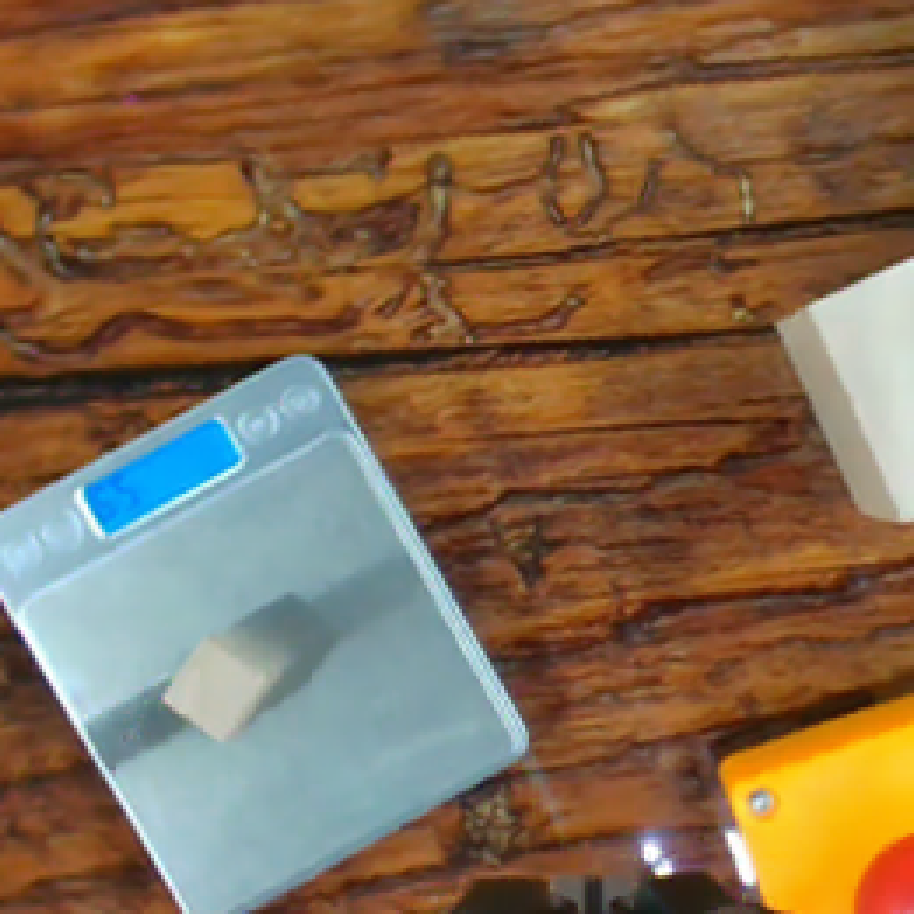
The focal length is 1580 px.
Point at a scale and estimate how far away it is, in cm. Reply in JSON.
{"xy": [222, 541], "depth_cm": 40.7}
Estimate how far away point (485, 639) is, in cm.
42.0
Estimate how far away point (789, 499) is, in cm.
42.2
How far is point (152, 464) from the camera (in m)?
0.41
